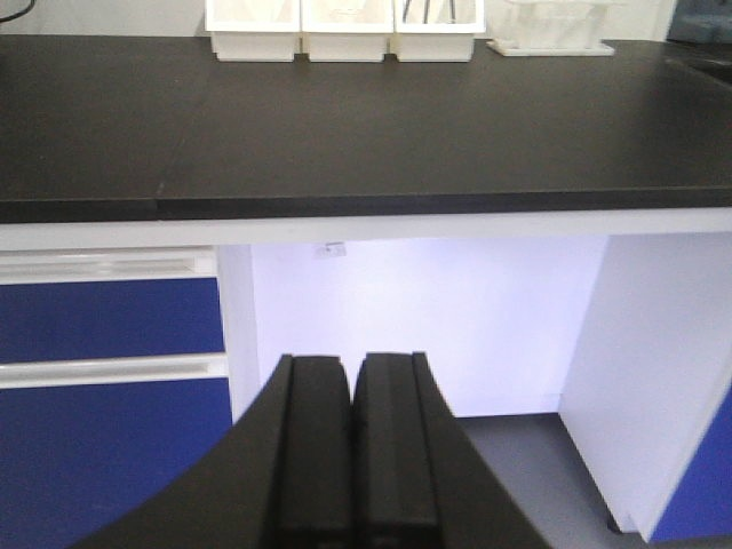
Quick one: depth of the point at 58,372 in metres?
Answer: The depth is 0.664 m.
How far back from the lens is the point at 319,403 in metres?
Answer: It's about 0.104 m away.
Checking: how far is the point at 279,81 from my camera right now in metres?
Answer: About 0.892 m.
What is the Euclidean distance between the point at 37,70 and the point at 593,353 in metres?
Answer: Approximately 1.129 m.
